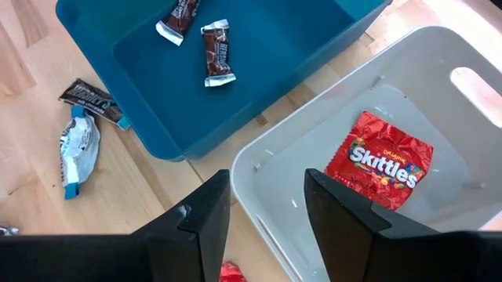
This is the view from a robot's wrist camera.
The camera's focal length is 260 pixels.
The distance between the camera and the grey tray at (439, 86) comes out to two hundred twelve millimetres.
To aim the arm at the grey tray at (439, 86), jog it one hundred forty-eight millimetres to the right and twenty-three millimetres up.
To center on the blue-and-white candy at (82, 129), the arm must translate left.
